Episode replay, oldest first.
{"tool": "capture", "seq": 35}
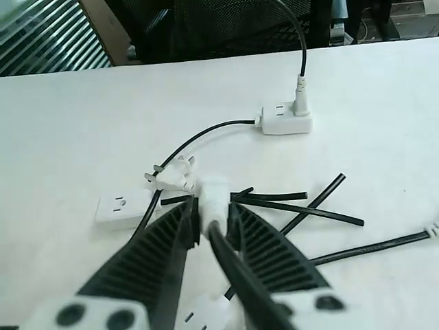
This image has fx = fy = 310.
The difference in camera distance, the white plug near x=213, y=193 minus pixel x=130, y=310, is fifty-nine millimetres.
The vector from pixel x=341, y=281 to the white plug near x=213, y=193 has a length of one hundred thirty-one millimetres.
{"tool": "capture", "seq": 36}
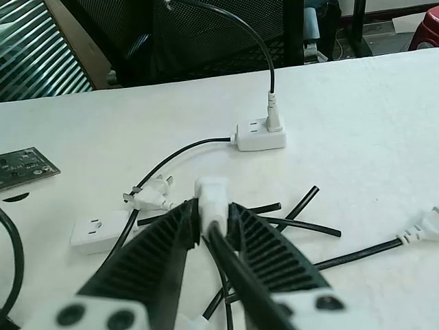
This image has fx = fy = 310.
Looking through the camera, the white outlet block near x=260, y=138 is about two hundred ninety-four millimetres away.
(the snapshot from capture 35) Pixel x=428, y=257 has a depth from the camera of two hundred nine millimetres.
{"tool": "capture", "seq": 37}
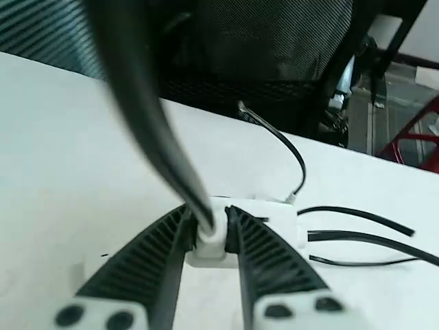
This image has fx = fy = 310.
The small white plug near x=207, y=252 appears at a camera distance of one hundred thirty millimetres.
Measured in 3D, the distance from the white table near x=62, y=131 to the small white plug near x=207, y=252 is three hundred fifty-six millimetres.
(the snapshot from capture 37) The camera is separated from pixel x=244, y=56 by six hundred fifty-one millimetres.
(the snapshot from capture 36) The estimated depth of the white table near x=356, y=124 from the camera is three hundred eleven millimetres.
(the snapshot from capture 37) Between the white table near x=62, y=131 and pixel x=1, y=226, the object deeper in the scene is the white table near x=62, y=131.
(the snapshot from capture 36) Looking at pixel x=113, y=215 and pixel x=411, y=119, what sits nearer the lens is pixel x=113, y=215.
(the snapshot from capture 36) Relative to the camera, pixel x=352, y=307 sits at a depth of seventy-three millimetres.
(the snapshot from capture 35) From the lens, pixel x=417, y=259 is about two hundred nine millimetres away.
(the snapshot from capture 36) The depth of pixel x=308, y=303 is seventy-four millimetres.
